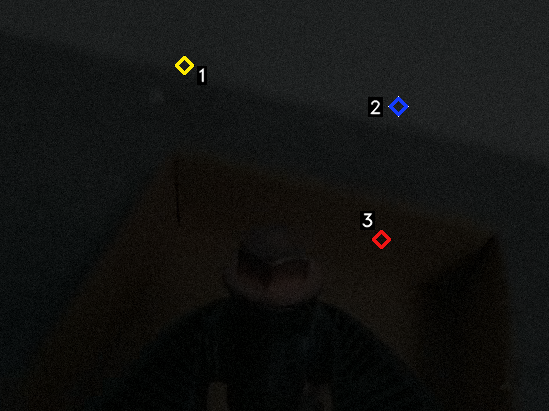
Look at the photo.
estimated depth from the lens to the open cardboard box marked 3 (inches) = 9.8
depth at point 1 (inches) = 15.0
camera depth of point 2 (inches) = 14.1
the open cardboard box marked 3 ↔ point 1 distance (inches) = 8.4
